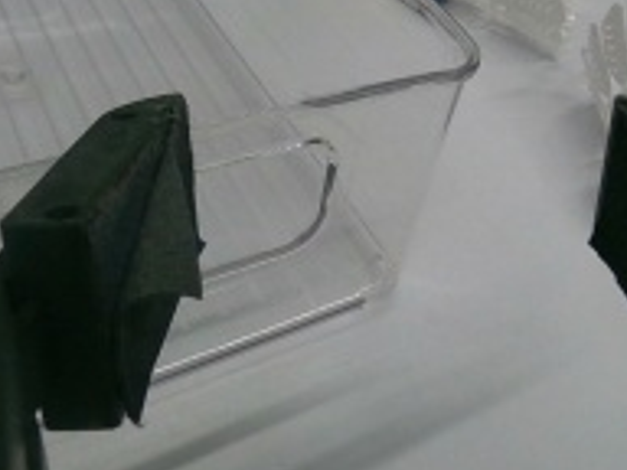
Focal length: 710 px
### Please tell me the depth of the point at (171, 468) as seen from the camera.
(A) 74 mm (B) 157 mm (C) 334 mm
B

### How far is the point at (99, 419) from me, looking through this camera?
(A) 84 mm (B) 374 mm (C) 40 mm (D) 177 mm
A

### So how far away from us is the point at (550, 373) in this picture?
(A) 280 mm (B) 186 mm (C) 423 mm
B

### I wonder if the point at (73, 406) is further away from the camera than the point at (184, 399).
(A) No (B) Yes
A

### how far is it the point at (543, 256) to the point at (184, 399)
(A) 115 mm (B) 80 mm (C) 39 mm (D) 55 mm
A

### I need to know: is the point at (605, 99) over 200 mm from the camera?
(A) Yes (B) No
A

